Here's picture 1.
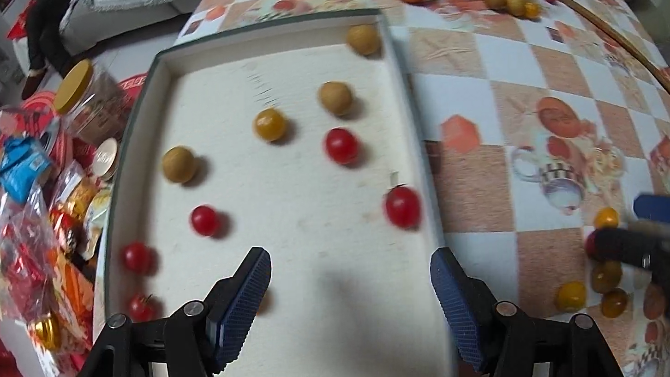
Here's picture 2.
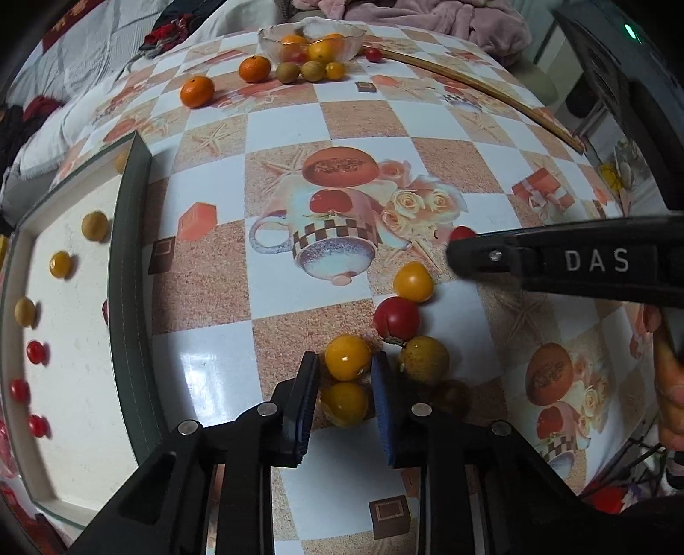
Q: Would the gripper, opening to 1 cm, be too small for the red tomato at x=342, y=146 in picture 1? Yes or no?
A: yes
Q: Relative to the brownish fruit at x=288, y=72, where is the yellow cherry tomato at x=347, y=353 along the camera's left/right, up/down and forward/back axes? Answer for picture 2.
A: 5.8 cm right, then 25.0 cm down, then 8.3 cm back
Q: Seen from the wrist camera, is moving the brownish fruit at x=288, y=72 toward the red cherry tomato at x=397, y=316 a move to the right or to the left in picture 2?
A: right
